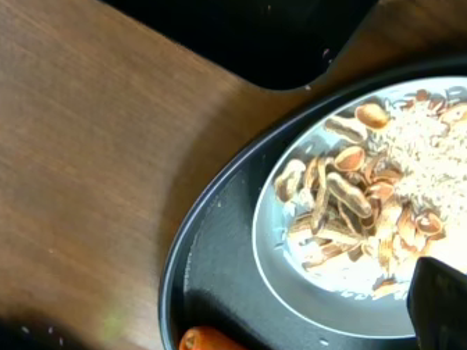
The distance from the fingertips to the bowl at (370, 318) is 27.5 centimetres.
